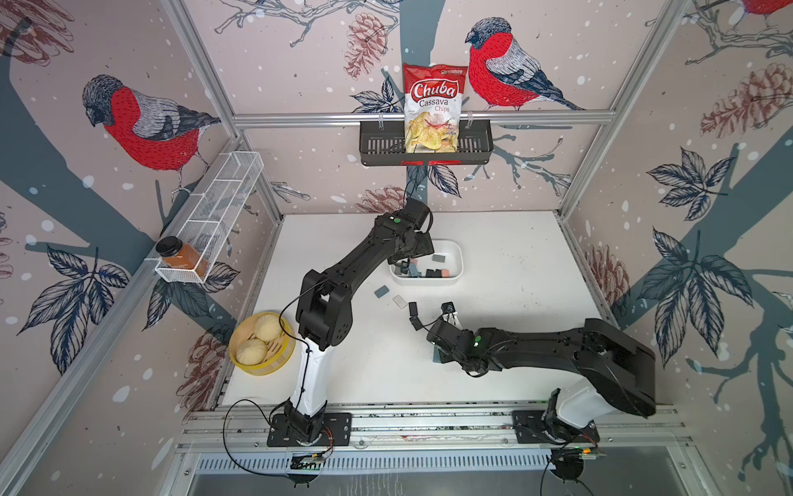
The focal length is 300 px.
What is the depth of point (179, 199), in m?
0.76
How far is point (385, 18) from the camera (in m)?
0.78
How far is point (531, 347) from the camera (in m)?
0.53
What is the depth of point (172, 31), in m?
0.74
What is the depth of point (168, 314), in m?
0.72
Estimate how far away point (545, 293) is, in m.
0.99
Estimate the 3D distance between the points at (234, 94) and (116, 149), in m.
0.41
